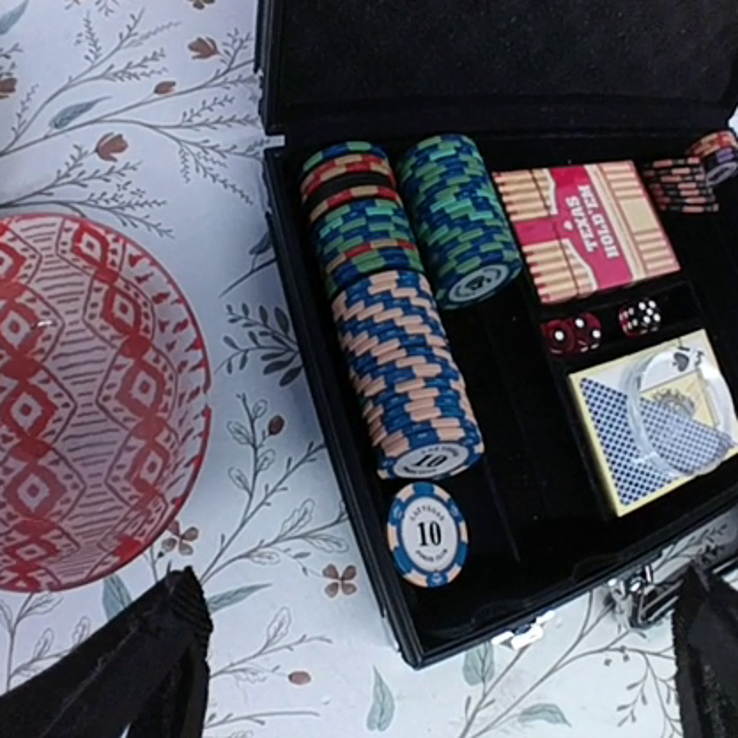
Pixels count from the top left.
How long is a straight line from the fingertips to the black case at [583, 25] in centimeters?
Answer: 25.8 cm
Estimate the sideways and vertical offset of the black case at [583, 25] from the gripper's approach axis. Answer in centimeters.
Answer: 6.7 cm right, 9.5 cm up
